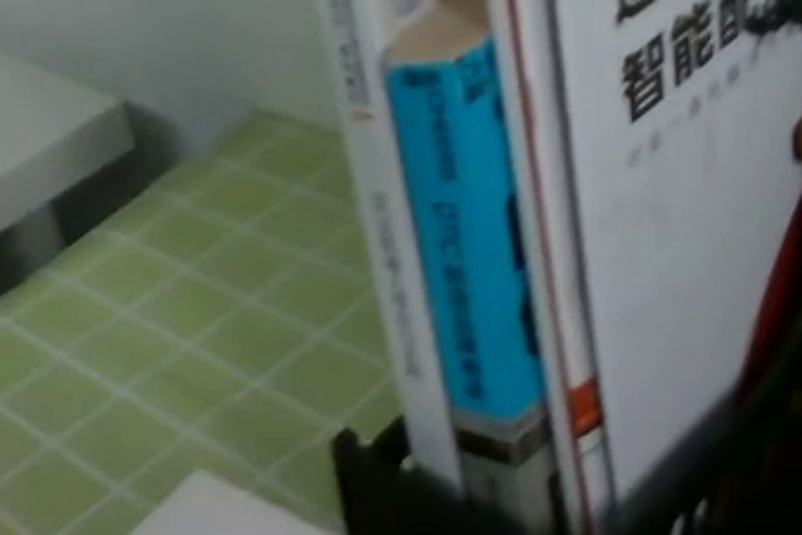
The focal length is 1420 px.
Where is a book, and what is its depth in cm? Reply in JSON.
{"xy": [443, 72], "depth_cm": 33.4}
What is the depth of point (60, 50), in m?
0.895
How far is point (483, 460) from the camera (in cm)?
43.0
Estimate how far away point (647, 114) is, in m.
0.367
